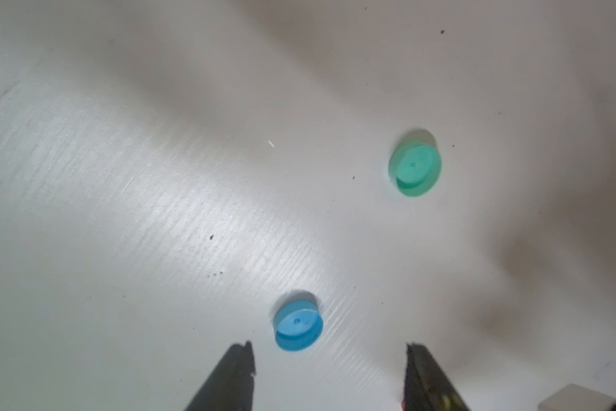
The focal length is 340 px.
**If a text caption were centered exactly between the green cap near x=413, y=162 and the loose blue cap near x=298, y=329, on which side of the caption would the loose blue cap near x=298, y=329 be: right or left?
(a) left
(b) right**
a

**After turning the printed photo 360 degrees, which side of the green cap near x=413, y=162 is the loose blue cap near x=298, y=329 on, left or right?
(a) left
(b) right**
a

